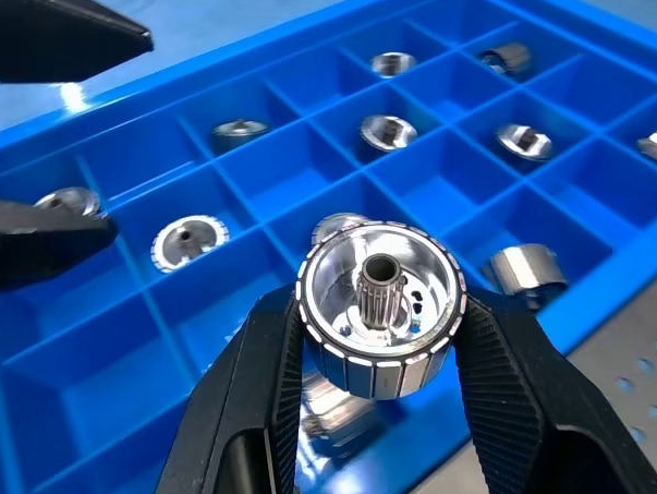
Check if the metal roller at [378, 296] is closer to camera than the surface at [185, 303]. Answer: yep
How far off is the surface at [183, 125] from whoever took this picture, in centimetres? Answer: about 22.3cm
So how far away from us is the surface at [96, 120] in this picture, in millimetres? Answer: about 203mm
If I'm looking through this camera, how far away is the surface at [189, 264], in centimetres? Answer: about 17.4cm
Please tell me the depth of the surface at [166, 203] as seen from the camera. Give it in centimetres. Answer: about 20.2cm
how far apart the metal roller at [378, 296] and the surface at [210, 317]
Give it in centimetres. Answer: about 13.0cm
